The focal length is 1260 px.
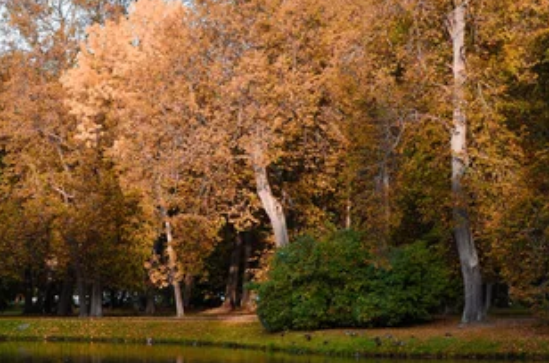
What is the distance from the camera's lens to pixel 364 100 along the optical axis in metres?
44.6

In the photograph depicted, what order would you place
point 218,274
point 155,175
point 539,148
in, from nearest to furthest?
point 539,148 → point 155,175 → point 218,274

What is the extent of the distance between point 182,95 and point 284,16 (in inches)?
208

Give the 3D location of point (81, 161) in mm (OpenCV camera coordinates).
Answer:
(-8798, -934, 57009)

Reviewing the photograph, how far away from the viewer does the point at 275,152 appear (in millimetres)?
48052

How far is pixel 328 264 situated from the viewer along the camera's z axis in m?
44.5

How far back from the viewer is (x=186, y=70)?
50.1 metres

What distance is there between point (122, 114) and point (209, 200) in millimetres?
5117

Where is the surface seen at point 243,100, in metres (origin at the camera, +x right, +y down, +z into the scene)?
(-1.20, -3.12, 48.44)

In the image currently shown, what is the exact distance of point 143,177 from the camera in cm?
5168

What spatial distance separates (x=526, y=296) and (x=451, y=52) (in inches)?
359

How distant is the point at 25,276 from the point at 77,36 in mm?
15830

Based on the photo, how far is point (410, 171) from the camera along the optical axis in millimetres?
45446

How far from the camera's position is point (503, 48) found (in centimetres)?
4316

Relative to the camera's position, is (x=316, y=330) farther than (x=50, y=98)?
No

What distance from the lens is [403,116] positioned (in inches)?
1658

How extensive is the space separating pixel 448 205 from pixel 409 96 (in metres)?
4.11

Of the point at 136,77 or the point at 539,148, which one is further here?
the point at 136,77

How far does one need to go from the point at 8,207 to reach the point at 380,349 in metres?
23.1

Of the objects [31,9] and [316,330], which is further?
[31,9]

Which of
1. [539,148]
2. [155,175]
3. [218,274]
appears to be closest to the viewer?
[539,148]

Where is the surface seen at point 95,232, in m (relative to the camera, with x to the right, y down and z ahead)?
(-7.89, 2.23, 55.07)

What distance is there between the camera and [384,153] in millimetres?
42404
